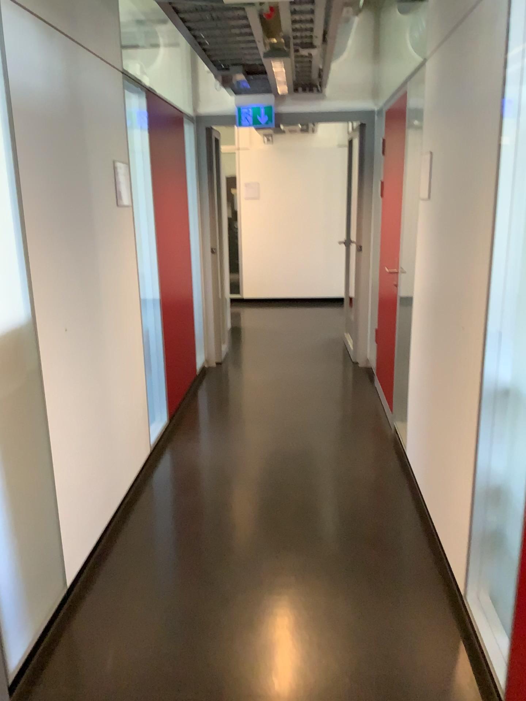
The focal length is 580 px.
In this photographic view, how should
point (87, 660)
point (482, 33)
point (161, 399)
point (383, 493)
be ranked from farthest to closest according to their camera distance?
point (161, 399)
point (383, 493)
point (87, 660)
point (482, 33)

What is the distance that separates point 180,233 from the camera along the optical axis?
14.7 ft

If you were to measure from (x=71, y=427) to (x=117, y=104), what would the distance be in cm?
161

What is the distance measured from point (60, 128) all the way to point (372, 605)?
85.4 inches

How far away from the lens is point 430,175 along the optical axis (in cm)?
244

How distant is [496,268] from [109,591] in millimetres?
1886

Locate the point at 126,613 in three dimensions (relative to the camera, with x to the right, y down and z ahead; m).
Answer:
(-0.51, 1.02, 2.20)

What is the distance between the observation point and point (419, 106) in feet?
9.66

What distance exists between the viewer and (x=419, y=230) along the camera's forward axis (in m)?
3.29

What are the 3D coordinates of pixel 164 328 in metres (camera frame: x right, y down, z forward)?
(-0.66, -0.10, 3.94)

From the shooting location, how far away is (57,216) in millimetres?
2191

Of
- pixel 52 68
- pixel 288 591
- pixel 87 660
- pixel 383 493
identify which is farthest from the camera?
pixel 383 493

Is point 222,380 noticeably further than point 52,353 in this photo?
Yes

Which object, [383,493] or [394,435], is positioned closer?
[383,493]

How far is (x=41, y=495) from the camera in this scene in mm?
2049

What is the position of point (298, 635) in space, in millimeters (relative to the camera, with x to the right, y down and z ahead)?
(131, 1044, 2078)

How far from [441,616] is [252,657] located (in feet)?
2.39

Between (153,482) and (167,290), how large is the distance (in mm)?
1397

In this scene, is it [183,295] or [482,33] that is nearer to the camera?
[482,33]

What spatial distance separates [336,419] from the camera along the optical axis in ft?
13.3

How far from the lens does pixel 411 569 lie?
2.43 metres

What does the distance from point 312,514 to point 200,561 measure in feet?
2.05

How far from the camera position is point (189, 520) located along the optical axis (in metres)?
2.82
